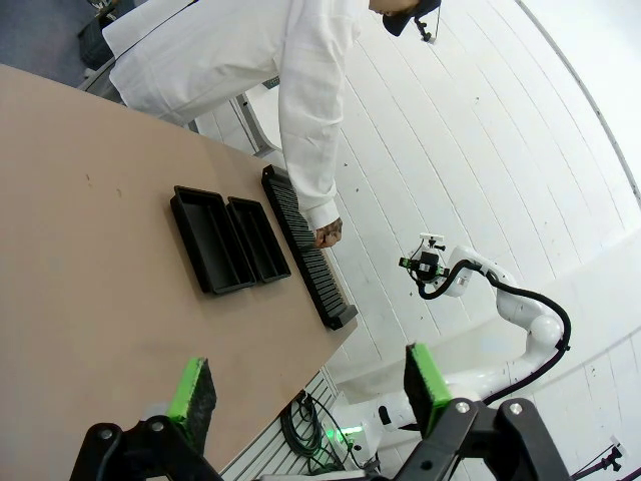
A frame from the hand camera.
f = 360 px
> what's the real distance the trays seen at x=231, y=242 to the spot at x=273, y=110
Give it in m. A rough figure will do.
1.04
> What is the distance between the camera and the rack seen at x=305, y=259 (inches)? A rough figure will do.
38
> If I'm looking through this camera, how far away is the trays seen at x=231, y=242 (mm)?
661
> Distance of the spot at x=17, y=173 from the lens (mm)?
305
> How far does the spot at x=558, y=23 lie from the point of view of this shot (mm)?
1709
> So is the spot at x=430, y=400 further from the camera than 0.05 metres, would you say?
Yes
